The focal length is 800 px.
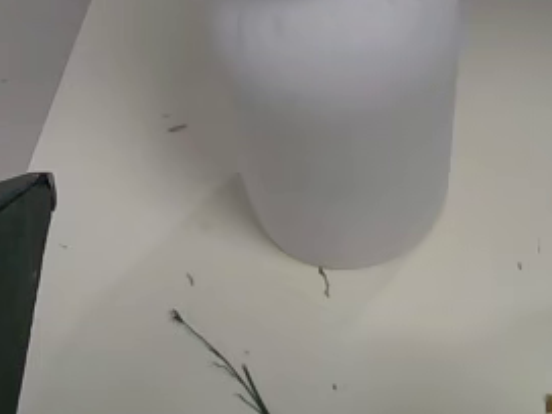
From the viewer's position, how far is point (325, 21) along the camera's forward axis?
0.205 metres

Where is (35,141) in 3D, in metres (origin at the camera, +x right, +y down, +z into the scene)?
(-0.108, -0.029, 0.351)

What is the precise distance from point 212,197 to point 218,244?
0.022 m

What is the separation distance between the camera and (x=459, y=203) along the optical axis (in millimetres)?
305

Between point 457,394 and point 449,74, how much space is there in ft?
0.350

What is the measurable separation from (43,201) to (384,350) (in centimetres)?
19.9

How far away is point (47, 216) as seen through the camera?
0.330 ft

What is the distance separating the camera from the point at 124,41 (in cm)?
37.4

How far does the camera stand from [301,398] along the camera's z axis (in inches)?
10.80

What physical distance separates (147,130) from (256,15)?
0.141 metres

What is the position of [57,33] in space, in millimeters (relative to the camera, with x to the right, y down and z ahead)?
(-109, -86, 386)

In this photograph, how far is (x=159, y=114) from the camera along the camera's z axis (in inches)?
13.69

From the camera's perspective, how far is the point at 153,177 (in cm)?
33.0

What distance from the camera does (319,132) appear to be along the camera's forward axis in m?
0.225

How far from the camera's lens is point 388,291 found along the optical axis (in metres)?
0.290

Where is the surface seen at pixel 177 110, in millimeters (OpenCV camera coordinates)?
(-44, -42, 348)
